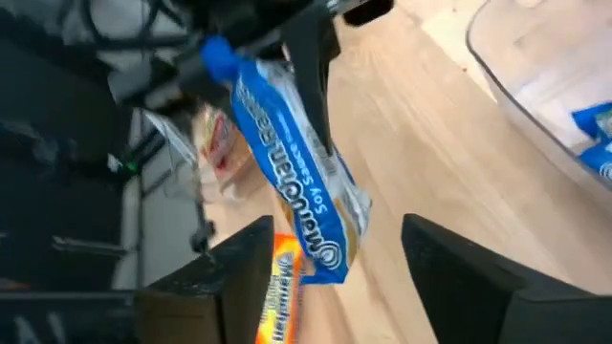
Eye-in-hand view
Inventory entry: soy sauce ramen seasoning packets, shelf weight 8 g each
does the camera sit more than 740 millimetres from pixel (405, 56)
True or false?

false

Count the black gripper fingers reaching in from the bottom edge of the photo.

two

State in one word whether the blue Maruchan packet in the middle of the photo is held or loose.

Held

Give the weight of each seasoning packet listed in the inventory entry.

8 g

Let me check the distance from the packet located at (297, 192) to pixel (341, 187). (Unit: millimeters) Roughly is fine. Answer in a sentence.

A straight line from the packet located at (297, 192) to pixel (341, 187) would be 28 millimetres long.

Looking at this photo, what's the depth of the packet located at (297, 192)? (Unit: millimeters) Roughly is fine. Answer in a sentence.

The camera is separated from the packet located at (297, 192) by 154 millimetres.

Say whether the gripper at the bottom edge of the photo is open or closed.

open

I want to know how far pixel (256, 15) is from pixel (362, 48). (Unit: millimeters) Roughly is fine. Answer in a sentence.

As the crow flies, pixel (256, 15) to pixel (362, 48) is 274 millimetres.

